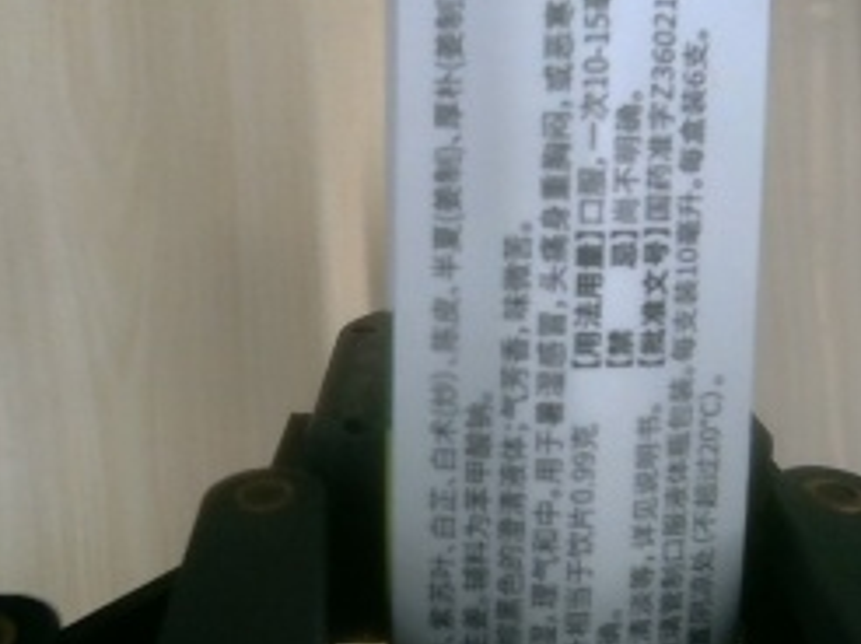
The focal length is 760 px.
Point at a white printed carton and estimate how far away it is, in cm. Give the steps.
Position in the image: (579, 281)
Endpoints: (394, 317), (754, 319)
Size in the image = sqrt((754 - 394)^2 + (319 - 317)^2) = 360 px
Physical size: about 3.1 cm
Distance = focal length * physical size / size in the image = 760 * 3.1 / 360 = 6.5 cm
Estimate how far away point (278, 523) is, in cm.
6.9
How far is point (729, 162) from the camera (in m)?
0.064
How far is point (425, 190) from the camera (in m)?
0.064
